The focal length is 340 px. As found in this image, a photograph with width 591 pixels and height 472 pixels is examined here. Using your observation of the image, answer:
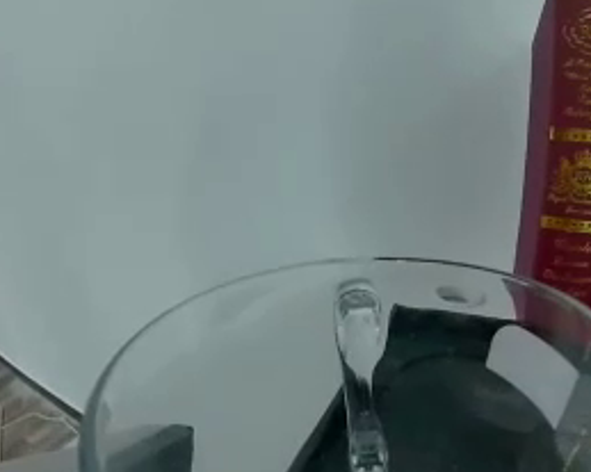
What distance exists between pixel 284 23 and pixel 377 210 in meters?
0.27

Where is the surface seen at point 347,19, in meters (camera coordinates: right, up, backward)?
(0.052, 0.262, -0.384)

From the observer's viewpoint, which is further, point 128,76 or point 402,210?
point 128,76

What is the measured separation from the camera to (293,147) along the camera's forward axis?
1.515 ft

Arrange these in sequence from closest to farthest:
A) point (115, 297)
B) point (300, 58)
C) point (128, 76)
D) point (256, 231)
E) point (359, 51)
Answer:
point (359, 51) → point (300, 58) → point (256, 231) → point (128, 76) → point (115, 297)

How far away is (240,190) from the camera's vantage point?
1.717 ft

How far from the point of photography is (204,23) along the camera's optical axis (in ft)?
1.60

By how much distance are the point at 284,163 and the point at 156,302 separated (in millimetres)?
428

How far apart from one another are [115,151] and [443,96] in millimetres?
591

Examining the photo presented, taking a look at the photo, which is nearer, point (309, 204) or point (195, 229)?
point (309, 204)

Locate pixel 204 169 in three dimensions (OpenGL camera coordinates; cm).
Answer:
(-14.3, 10.3, -55.0)

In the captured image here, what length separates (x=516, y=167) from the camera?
0.33m

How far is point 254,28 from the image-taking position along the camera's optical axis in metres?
0.45

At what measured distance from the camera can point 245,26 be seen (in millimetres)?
455

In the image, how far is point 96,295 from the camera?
839 mm

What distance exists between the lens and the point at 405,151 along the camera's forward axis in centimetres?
38.8

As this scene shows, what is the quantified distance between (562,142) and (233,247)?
474mm

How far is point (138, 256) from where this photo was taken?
70.0cm

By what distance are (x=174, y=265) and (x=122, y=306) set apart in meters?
0.25

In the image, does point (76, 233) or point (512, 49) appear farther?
point (76, 233)

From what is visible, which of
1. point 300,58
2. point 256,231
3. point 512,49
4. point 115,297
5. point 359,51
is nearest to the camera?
point 512,49

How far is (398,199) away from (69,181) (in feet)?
2.45

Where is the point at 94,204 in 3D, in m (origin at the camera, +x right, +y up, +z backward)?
(-0.435, 0.073, -0.737)
